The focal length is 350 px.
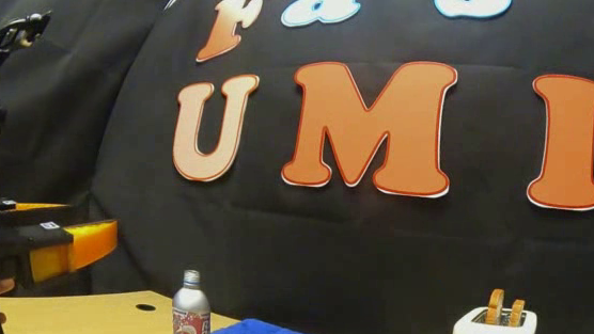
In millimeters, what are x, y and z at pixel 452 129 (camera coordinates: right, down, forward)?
(305, -91, 626)

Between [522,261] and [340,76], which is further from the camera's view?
[340,76]

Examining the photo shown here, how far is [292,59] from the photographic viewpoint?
2.947 ft

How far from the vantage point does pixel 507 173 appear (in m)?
0.55

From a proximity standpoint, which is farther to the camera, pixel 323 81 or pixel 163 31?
pixel 163 31

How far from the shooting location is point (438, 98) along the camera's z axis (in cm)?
65.2

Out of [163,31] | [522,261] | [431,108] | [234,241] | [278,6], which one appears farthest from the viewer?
[163,31]

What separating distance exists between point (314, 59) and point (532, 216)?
675 mm

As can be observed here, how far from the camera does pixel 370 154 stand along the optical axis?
722 millimetres

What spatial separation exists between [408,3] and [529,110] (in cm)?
45.5

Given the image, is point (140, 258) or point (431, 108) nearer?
point (431, 108)

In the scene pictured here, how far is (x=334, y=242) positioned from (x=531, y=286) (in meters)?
0.43

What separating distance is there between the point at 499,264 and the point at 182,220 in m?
0.85

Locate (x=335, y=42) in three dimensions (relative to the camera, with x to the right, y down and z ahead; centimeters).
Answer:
(8.2, -37.3, 84.1)

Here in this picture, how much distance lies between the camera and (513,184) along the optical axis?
21.40 inches

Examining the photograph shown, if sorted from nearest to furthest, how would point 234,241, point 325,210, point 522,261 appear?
point 522,261 → point 325,210 → point 234,241

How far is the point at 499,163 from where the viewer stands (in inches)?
22.18

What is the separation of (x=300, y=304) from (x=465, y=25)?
849 millimetres

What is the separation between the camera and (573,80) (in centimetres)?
49.4

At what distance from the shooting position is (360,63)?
0.78 meters

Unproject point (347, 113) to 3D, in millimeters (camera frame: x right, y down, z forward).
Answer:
(112, -139, 767)

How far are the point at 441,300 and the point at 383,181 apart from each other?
0.31m

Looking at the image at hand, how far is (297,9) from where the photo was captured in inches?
37.95
